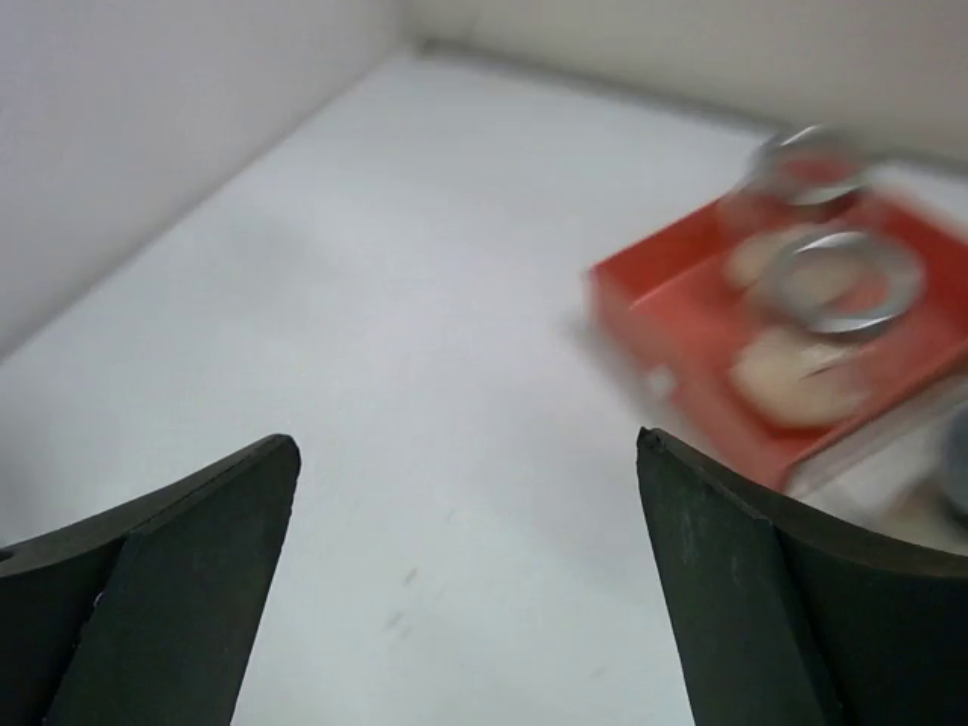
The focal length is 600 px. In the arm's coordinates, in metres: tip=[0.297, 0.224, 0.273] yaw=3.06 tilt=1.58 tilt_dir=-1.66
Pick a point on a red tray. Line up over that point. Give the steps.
Red tray: pixel (663, 301)
Where the gripper would land: (582, 679)
Offset right in the picture ≈ 0.092 m
Offset up in the picture ≈ 0.252 m
Picture right, in the arm's axes = (cos(yaw), sin(yaw)) = (cos(3.06), sin(3.06)) = (-0.997, 0.082)
Picture up, in the arm's axes = (-sin(yaw), cos(yaw)) = (-0.082, -0.997)
Move = offset right · picture right + offset up · picture up = 0.092 · (-0.997, 0.082) + 0.252 · (-0.082, -0.997) = (-0.112, -0.244) m
Goal = tip + move = (0.297, 0.224) + (-0.112, -0.244) = (0.185, -0.020) m
Length of the move = √((-0.112)² + (-0.244)²) = 0.268 m
Lined up before the move (within 0.02 m)? 0.268 ≥ 0.02, so no
